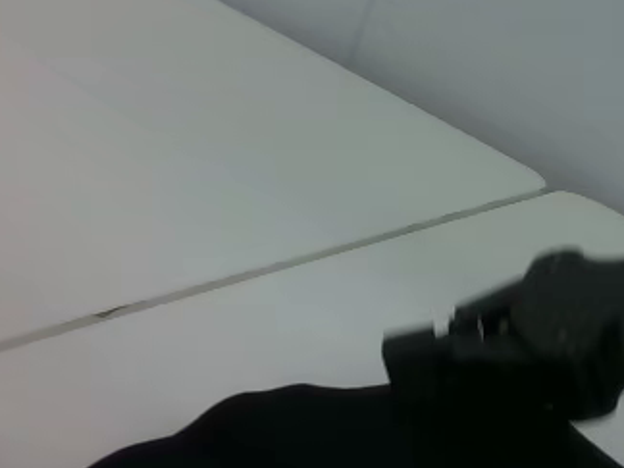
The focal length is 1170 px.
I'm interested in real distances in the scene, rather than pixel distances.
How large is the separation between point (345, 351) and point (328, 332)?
0.047ft

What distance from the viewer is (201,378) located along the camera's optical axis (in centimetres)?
46.4

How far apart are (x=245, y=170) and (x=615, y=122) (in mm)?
331

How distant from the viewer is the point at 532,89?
2.929 ft

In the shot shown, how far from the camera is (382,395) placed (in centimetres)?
46.3

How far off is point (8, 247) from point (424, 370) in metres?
0.183

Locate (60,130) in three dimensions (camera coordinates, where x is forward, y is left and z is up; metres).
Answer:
(0.634, 0.133, 0.056)

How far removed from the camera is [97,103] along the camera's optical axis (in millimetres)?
688

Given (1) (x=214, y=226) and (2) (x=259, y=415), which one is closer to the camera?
(2) (x=259, y=415)

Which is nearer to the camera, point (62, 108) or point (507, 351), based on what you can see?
point (507, 351)

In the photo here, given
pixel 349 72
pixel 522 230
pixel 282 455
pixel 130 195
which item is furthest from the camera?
pixel 349 72

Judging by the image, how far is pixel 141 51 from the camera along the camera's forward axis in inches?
31.60

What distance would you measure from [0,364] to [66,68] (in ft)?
1.081

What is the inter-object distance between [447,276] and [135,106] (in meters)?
0.214

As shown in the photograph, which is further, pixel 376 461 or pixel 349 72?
pixel 349 72

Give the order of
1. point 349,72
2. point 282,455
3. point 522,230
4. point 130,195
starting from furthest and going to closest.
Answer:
point 349,72 → point 522,230 → point 130,195 → point 282,455

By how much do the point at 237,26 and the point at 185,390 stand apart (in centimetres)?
54.7

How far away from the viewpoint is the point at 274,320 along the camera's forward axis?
0.527 m

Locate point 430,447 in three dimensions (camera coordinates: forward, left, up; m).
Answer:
(0.442, -0.044, -0.080)

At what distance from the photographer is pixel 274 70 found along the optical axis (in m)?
0.873

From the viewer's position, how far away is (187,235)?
1.877 feet

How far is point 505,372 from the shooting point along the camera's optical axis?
0.437 m

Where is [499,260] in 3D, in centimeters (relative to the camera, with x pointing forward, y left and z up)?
(68.6, -11.0, -1.6)
